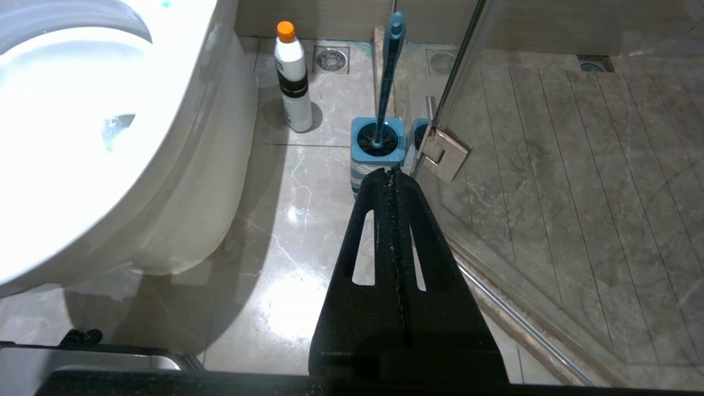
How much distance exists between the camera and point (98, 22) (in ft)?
1.679

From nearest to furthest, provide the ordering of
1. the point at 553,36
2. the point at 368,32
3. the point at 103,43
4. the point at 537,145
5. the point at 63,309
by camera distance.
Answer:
the point at 553,36 < the point at 537,145 < the point at 103,43 < the point at 63,309 < the point at 368,32

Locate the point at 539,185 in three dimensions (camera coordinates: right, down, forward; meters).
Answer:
(0.224, -0.017, 0.420)

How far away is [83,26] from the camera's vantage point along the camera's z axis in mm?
513

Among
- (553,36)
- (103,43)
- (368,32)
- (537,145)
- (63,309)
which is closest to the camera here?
(553,36)

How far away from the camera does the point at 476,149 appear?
445 mm

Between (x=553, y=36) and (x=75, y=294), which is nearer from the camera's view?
(x=553, y=36)

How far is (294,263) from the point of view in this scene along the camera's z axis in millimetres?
709

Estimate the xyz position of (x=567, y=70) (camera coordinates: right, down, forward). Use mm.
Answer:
(190, -114, 306)

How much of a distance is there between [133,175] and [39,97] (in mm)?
327

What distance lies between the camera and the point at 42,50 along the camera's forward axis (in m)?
0.509

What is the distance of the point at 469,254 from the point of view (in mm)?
661

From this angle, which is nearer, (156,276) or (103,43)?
(103,43)

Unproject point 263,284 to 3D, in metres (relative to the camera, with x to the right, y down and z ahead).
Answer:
(-0.173, 0.165, 0.687)

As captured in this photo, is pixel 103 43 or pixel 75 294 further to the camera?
pixel 75 294

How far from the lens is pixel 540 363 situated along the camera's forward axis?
24.81 inches

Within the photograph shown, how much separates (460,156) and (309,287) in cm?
39.4

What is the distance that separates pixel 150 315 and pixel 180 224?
0.259 meters

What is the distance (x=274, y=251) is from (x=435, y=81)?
45.0 cm

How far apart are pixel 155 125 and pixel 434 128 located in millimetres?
333

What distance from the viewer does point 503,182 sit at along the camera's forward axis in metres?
0.454

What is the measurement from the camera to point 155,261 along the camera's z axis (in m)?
0.562

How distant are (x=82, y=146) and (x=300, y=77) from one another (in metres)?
0.386
